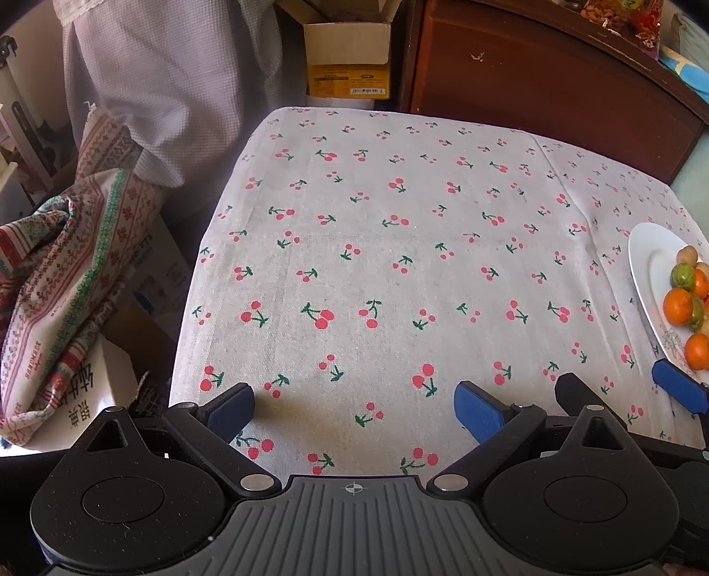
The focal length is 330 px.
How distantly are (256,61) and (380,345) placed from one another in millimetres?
420

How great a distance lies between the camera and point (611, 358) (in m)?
0.176

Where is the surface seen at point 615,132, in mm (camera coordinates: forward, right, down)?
(289, 343, -230)

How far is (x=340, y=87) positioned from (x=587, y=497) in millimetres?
557

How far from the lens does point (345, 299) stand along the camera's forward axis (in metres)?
0.189

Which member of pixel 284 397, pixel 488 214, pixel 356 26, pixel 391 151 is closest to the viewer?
pixel 284 397

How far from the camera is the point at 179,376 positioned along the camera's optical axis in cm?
16.0

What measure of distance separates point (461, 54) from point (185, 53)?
1.096 ft

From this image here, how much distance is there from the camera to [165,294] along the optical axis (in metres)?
0.498

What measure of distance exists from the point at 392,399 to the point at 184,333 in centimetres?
12.3

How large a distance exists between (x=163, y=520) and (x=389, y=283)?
171 millimetres

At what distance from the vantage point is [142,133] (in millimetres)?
311

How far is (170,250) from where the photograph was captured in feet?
1.575

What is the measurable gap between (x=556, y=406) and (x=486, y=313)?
7.2 cm

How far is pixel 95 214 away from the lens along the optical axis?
0.286m

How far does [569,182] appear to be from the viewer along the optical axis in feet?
0.873

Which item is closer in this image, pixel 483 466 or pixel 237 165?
pixel 483 466

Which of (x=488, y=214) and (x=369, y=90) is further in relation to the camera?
(x=369, y=90)

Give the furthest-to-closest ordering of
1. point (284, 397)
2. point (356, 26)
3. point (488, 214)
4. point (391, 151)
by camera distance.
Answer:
point (356, 26), point (391, 151), point (488, 214), point (284, 397)

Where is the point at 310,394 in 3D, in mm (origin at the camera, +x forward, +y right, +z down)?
(160, -23, 44)

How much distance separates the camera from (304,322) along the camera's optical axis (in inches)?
7.08

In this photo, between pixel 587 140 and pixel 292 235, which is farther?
pixel 587 140

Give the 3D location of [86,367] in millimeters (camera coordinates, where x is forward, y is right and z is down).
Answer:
(274, -301, 68)
